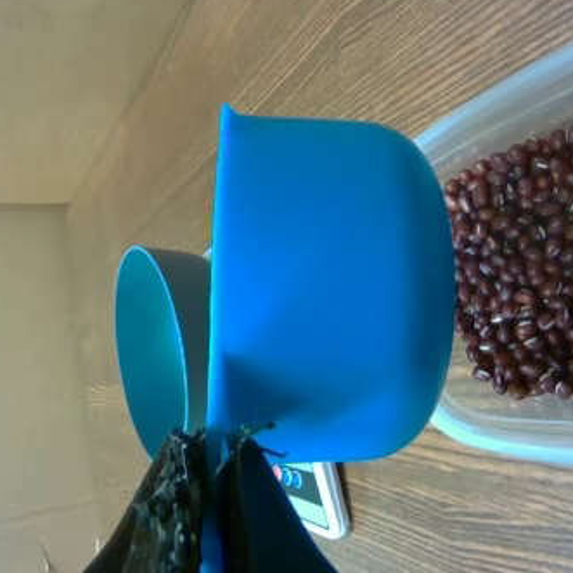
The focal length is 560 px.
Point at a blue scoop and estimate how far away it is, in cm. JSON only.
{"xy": [331, 253], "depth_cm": 9.3}
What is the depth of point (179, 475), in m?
0.075
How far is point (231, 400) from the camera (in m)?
0.090
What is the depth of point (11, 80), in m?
0.643
